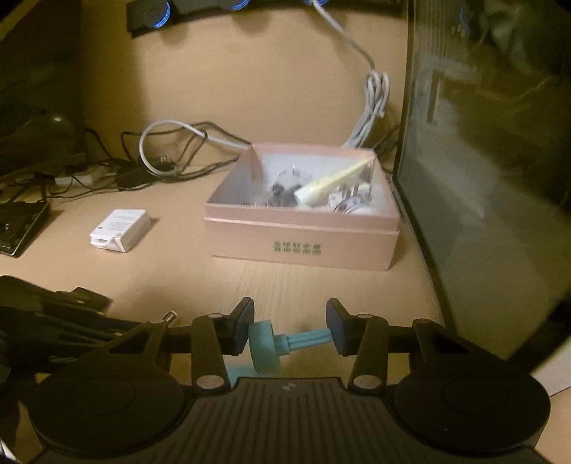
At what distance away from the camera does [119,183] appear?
0.443 meters

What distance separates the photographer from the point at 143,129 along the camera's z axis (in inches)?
18.44

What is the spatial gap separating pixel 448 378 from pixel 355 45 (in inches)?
16.01

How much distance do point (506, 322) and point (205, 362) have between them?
6.54 inches

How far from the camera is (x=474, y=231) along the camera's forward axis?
173 mm

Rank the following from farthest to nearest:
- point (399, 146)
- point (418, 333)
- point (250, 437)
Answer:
1. point (399, 146)
2. point (418, 333)
3. point (250, 437)

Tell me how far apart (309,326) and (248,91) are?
40.2 centimetres

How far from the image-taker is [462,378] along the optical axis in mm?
48

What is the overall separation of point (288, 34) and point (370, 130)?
22.0 centimetres

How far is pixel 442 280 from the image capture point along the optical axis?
0.208 m

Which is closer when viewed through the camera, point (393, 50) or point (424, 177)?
point (424, 177)

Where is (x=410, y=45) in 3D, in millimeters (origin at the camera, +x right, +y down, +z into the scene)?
(169, -274, 266)

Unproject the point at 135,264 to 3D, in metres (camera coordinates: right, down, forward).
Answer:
(-0.190, 0.029, 0.284)

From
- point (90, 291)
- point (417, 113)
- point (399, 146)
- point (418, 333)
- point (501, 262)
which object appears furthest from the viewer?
point (399, 146)

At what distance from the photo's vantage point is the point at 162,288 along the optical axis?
0.256 m

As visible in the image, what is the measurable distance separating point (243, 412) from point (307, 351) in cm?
16.9

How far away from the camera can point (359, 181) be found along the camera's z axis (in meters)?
0.378

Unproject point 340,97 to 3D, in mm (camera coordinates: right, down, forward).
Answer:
(88, -249, 406)

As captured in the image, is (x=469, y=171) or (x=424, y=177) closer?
(x=469, y=171)

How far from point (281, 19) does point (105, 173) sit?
1.674ft

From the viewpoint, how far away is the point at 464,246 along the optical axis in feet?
0.603

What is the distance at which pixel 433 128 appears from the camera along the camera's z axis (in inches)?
10.65
